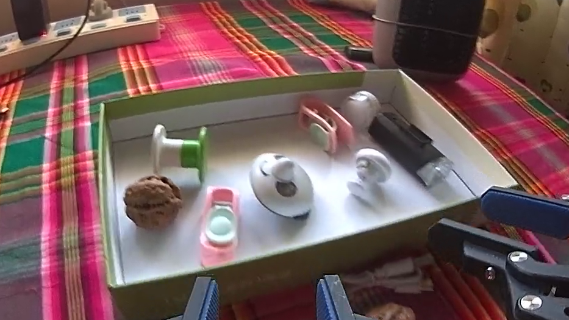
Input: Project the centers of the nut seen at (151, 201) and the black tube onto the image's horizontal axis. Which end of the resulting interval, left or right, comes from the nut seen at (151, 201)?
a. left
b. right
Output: a
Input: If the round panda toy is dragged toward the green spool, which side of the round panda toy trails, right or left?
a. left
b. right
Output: b
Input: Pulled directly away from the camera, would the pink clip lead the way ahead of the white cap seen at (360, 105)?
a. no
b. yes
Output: a
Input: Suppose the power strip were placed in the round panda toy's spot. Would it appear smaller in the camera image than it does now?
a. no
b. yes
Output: a
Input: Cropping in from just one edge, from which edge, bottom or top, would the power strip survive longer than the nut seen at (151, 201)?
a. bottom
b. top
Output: a
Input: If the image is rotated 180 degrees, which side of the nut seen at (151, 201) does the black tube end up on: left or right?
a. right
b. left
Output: b
